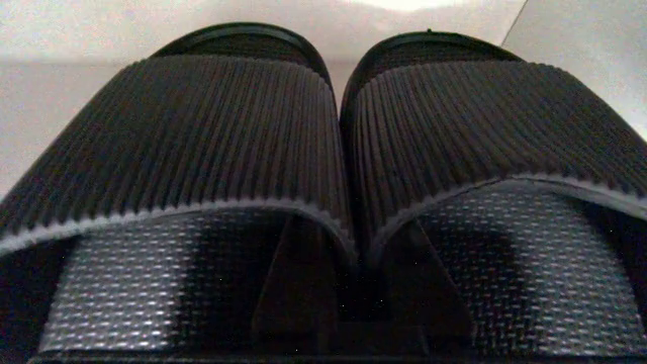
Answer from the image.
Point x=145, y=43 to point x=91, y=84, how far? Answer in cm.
4.7 cm
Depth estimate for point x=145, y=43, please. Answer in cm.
23.3 cm
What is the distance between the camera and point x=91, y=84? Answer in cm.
23.2 cm
